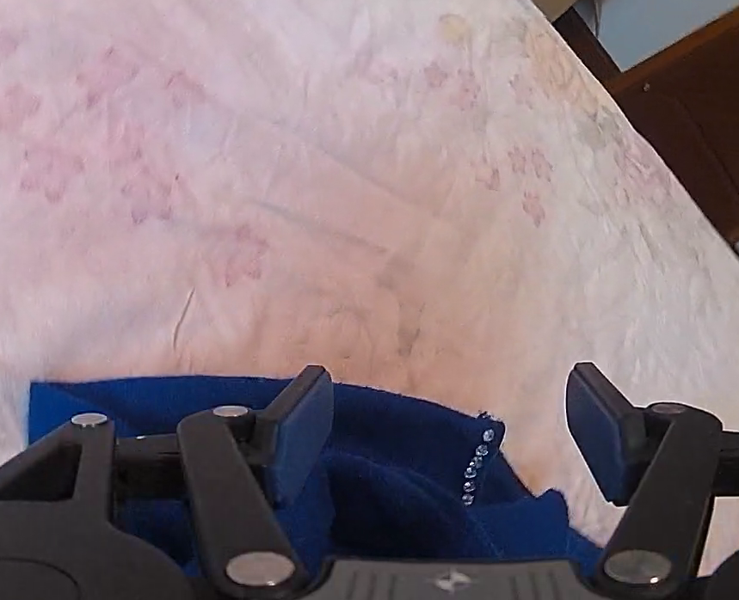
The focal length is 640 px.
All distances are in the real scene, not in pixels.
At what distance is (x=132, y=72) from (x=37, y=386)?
0.398 feet

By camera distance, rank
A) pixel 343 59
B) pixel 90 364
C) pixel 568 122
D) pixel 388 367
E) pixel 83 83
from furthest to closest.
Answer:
pixel 568 122, pixel 343 59, pixel 388 367, pixel 83 83, pixel 90 364

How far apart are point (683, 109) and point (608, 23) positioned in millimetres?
426

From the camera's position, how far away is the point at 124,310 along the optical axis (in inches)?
7.64

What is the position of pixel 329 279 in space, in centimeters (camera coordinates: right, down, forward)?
(-1.6, -0.8, 25.5)

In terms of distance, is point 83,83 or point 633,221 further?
point 633,221

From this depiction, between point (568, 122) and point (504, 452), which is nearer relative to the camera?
point (504, 452)

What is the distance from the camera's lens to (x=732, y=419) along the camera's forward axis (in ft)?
1.597

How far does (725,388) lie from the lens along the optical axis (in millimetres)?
498

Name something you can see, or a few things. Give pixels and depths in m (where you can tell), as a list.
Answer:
- small royal-blue knitted garment (407,480)
- pale pink floral bedsheet (157,41): 0.230 m

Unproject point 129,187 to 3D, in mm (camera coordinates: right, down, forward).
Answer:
(-82, -36, 207)

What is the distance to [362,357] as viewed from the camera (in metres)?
0.255

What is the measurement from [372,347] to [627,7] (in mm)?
2154

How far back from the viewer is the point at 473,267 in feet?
1.059

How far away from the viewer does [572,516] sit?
0.305m

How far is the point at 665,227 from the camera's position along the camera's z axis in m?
0.516

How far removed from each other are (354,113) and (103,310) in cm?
16.2

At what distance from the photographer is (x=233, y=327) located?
22.0cm
